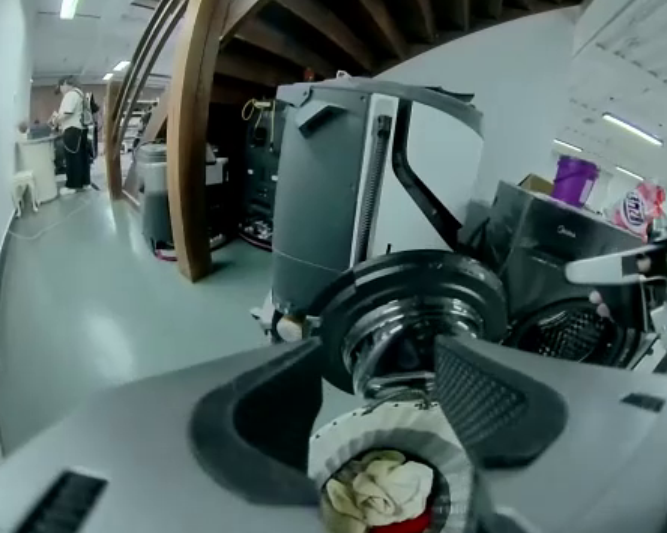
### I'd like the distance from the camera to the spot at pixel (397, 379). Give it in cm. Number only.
39.1

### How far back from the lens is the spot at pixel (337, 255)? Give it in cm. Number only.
72.7

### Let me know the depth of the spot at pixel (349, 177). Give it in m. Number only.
0.605

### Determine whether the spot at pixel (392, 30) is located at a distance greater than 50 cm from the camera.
yes

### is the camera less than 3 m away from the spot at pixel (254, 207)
yes

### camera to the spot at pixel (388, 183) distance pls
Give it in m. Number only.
0.580

